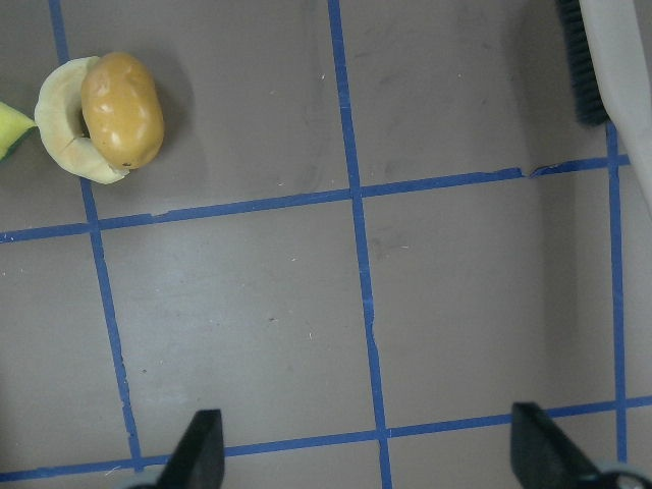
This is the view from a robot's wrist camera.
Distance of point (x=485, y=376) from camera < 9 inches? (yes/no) No
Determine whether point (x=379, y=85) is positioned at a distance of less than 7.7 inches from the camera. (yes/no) No
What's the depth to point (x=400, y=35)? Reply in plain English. Estimated at 16.3 inches.
